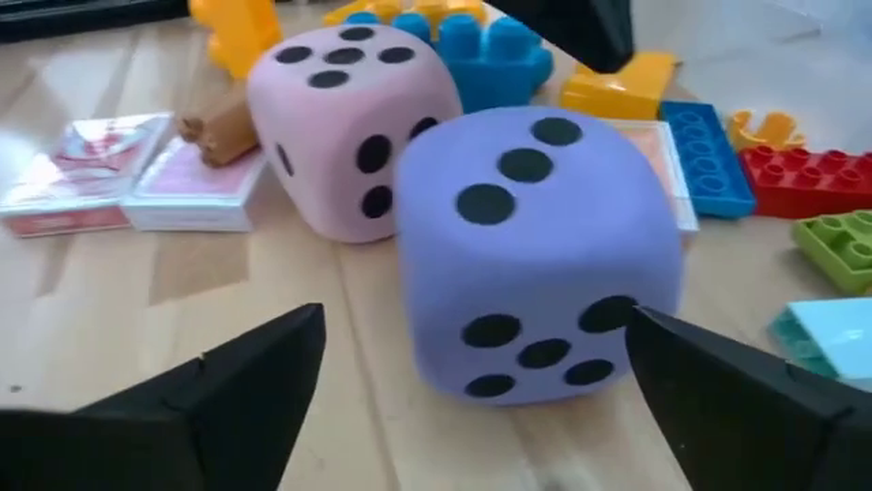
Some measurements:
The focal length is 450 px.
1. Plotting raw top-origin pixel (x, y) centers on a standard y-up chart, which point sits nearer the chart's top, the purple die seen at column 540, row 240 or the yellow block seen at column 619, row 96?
The purple die.
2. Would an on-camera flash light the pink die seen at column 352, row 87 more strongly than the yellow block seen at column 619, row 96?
Yes.
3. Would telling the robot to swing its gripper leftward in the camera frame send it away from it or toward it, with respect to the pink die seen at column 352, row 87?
Toward it.
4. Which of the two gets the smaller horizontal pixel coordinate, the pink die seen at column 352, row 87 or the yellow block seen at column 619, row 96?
The pink die.
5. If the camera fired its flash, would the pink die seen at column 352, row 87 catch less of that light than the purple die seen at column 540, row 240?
Yes.
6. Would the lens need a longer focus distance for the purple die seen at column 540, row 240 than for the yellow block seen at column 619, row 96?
No.
